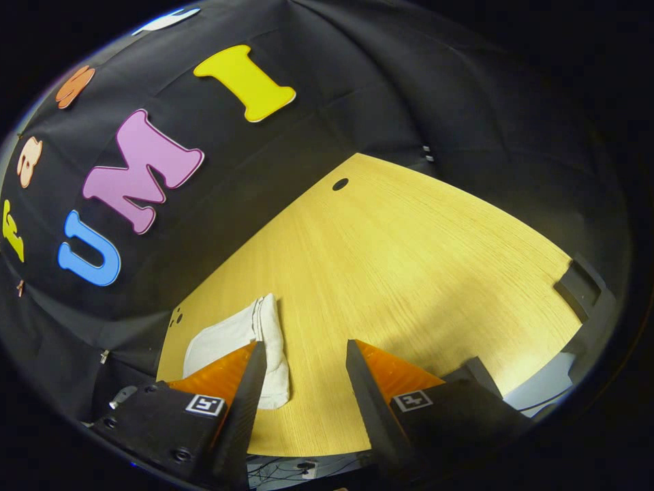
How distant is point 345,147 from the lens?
0.68m

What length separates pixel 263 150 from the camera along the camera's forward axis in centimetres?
58.5

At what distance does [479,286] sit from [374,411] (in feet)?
0.73

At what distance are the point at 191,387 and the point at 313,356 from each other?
0.841ft

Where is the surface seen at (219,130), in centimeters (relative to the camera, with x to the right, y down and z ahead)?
(-29.4, -37.9, 48.8)

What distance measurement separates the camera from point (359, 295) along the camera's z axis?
329 mm

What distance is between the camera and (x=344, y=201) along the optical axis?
541 mm

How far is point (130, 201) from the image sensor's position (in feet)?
1.54

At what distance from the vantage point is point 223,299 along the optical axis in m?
0.59

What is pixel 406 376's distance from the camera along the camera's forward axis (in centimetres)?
9.1

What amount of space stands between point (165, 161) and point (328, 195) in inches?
19.95

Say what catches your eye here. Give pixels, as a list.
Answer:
- wall [375,88]

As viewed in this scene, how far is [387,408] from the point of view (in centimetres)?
6.6

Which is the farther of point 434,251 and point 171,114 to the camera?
point 171,114

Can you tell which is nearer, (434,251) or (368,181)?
(434,251)

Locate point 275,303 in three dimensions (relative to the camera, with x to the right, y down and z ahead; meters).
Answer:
(-0.100, 0.130, 0.409)

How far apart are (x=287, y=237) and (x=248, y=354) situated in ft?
1.61

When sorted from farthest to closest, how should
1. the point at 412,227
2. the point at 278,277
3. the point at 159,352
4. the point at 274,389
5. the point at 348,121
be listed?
the point at 159,352 → the point at 348,121 → the point at 278,277 → the point at 412,227 → the point at 274,389
